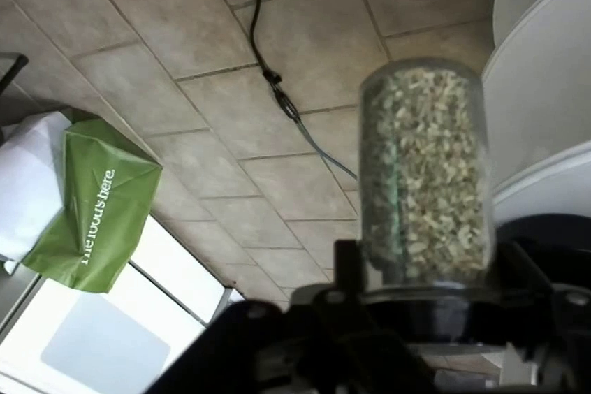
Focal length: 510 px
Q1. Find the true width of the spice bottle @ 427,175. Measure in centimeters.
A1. 3.8 cm.

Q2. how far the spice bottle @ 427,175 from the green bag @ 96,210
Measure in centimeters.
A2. 163.9 cm.

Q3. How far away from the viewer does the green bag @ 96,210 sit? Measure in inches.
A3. 62.8 in.

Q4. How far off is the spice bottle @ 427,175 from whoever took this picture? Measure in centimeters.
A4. 14.0 cm.

